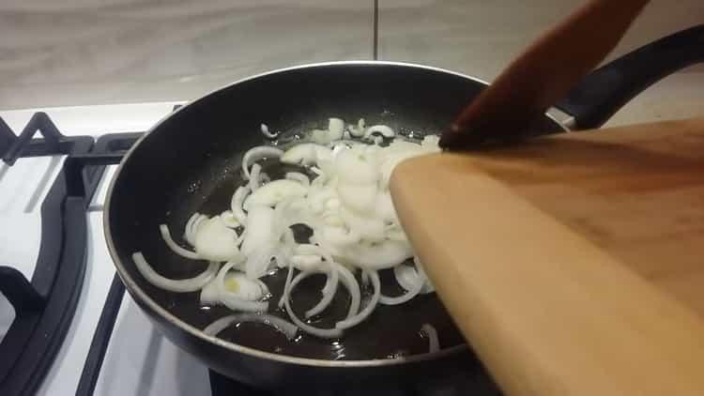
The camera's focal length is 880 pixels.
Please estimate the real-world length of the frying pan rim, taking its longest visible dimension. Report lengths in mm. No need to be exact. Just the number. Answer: 217
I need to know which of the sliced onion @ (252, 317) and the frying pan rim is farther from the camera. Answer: sliced onion
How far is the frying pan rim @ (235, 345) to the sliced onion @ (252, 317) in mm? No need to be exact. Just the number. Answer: 92
